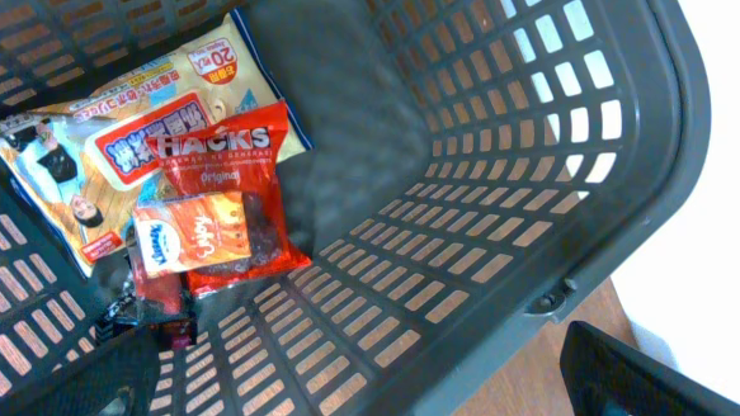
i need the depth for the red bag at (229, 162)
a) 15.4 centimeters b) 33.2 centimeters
b)
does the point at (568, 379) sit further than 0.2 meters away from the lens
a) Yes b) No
b)
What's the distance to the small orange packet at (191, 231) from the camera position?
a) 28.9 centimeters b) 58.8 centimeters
a)
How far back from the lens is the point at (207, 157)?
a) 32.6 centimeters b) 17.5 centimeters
a)
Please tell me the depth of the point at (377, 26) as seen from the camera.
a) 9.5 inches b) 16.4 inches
b)
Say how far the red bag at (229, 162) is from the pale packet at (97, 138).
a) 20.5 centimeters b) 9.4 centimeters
b)
